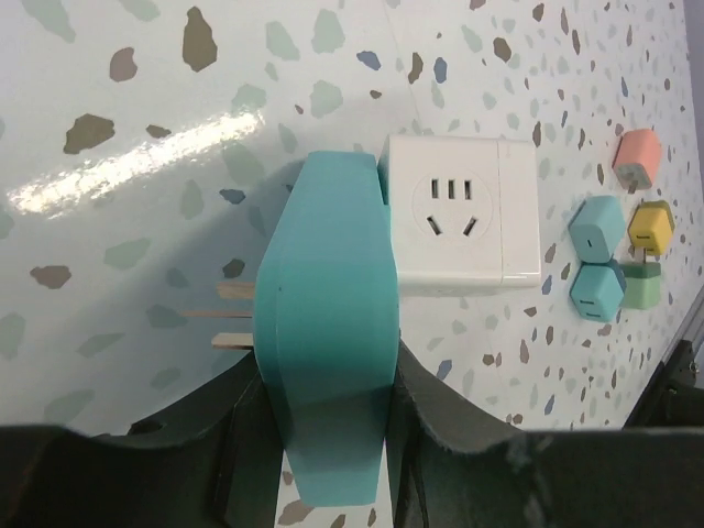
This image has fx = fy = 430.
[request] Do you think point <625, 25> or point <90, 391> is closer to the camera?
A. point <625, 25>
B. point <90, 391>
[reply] B.
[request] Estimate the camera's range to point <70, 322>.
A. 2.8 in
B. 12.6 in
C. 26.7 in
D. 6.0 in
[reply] D.
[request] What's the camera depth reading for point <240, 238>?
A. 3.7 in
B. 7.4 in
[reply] B.
